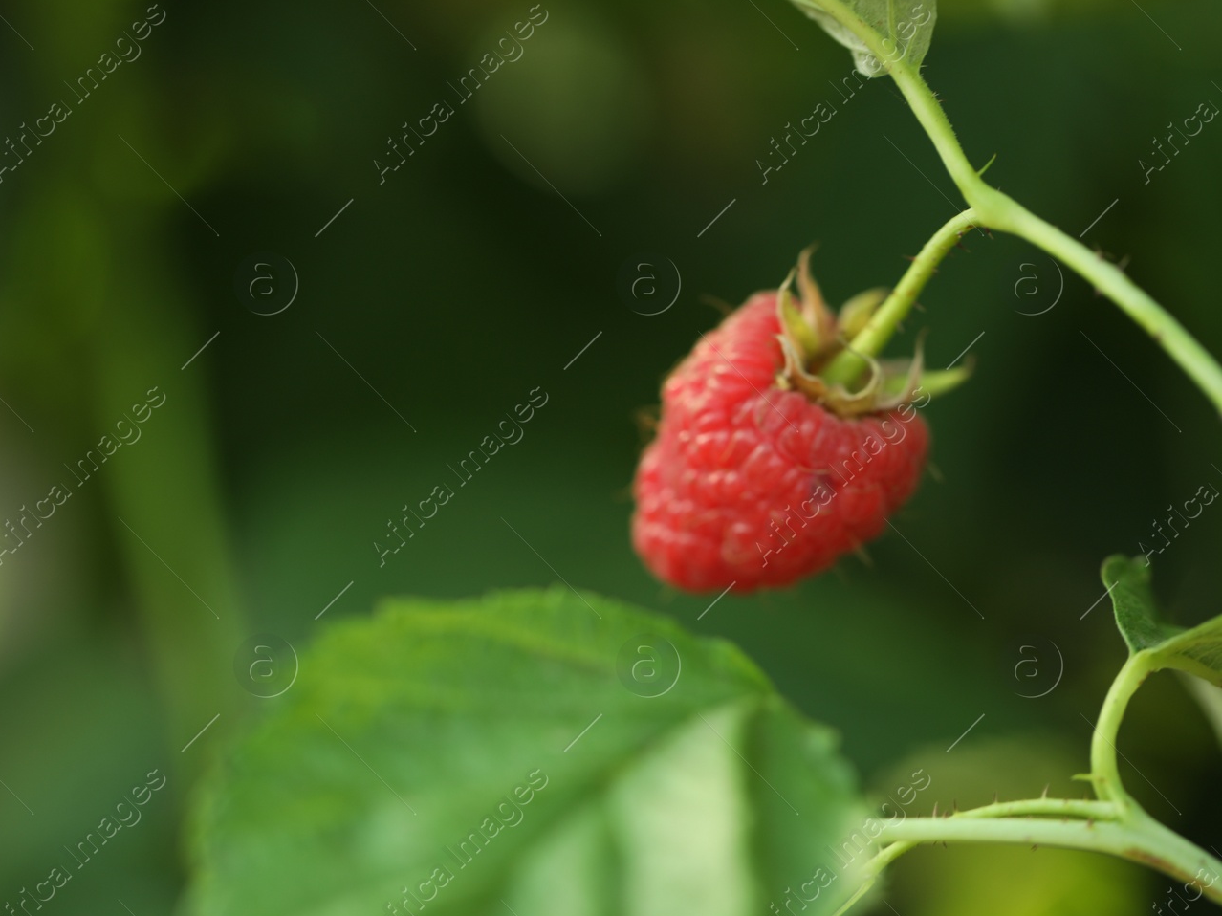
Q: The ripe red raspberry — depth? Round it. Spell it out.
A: Thirteen centimetres.
